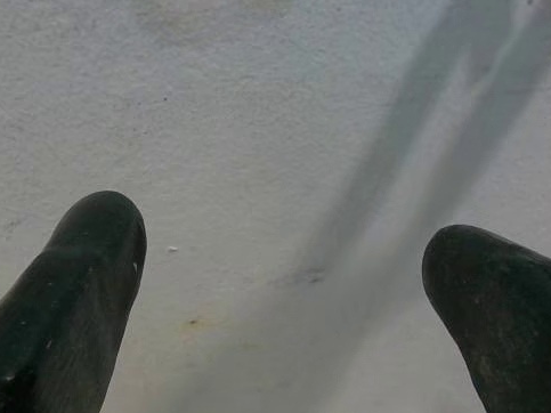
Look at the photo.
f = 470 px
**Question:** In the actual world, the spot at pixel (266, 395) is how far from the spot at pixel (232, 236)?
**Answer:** 151mm

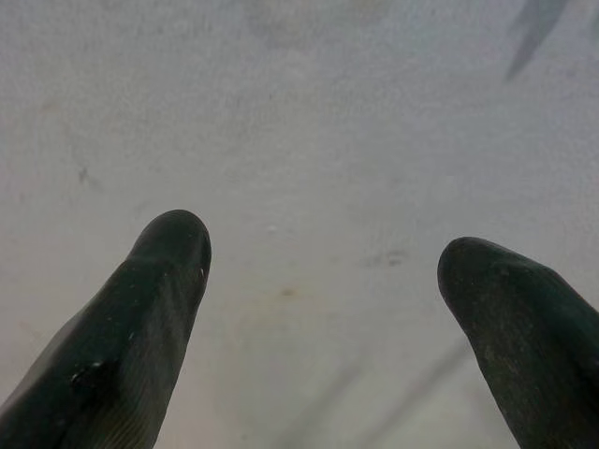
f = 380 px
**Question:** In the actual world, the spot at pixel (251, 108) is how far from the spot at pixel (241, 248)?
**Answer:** 92mm

